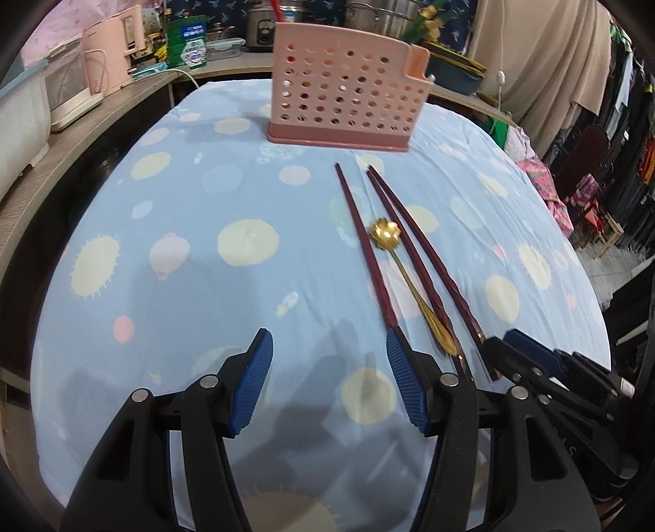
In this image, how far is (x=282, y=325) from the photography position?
15.1 cm

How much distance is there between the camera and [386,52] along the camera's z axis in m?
0.18

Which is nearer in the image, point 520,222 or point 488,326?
point 488,326

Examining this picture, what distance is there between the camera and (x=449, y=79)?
23.28 inches

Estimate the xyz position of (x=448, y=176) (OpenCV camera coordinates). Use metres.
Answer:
(0.154, -0.114, 0.281)

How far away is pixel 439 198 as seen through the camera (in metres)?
0.25

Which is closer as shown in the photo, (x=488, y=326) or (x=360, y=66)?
(x=488, y=326)

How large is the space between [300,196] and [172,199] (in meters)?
0.12

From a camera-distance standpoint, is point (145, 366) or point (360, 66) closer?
point (145, 366)

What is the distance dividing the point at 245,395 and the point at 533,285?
27.8 cm

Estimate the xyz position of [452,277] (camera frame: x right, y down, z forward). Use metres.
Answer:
(0.103, 0.010, 0.190)

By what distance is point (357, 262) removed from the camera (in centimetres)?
18.5

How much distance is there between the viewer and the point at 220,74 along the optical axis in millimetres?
474

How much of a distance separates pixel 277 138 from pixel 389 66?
153 mm

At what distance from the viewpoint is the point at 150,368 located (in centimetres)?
11.8

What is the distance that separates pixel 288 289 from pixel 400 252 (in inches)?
3.70

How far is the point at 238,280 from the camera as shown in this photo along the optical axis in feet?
0.53

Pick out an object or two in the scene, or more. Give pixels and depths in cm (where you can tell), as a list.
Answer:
- pink perforated basket [348, 82]: 21.2 cm
- pink kettle [109, 57]
- spoon [385, 235]: 19.4 cm
